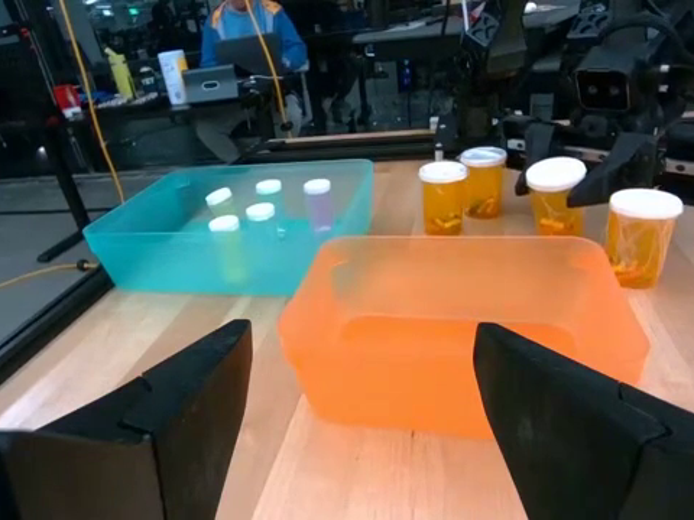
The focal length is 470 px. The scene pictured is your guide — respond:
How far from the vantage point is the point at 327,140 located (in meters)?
0.806

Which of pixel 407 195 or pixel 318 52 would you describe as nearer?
pixel 407 195

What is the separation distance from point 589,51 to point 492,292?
0.798 ft

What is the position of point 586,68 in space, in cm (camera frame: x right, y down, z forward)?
(20.6, -16.5, 41.3)

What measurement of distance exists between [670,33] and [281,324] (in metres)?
0.380

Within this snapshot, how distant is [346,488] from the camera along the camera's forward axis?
0.251 meters

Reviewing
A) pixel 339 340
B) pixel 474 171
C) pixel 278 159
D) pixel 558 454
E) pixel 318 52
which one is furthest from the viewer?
pixel 318 52

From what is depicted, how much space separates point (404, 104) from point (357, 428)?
2684 millimetres

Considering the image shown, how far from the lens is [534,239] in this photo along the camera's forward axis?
330 millimetres

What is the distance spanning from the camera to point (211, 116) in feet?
6.709

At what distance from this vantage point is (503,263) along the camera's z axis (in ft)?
1.130

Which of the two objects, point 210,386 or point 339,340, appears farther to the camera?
point 339,340

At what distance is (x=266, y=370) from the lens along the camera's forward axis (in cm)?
34.2

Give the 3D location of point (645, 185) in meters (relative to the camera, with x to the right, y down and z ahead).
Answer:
(0.246, -0.062, 0.398)

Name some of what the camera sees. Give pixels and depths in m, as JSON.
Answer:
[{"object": "orange bin", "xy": [464, 325], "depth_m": 0.368}]

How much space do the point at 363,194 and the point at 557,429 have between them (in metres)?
0.409

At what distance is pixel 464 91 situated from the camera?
25.09 inches

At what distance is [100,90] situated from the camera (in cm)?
237.1
